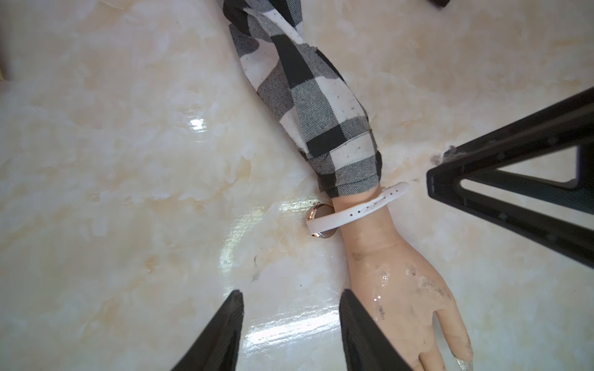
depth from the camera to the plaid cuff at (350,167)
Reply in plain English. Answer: Close to 6.1 inches.
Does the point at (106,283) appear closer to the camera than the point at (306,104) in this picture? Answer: no
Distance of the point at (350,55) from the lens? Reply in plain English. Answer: The point at (350,55) sits about 9.1 inches away.
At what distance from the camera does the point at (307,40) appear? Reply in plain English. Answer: Roughly 9.0 inches from the viewpoint.
